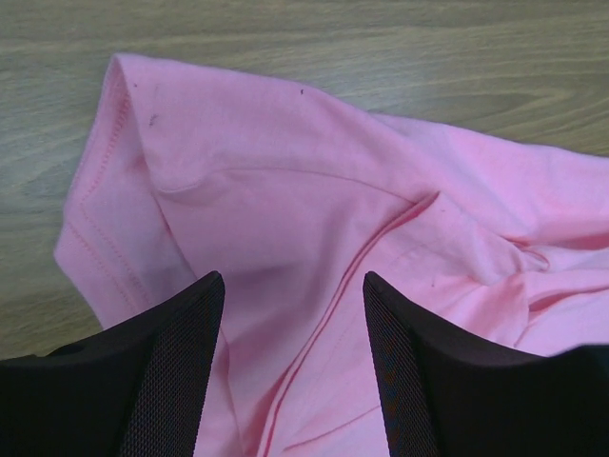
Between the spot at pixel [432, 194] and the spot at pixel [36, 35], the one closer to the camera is the spot at pixel [36, 35].
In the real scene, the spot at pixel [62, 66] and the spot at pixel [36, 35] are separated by 0.011 m, point to point.
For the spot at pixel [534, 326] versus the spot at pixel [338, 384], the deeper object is the spot at pixel [534, 326].
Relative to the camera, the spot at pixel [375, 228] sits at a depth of 0.179 m.
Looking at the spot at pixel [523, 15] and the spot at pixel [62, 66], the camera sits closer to the spot at pixel [62, 66].
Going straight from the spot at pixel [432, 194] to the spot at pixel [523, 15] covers 0.111 m.
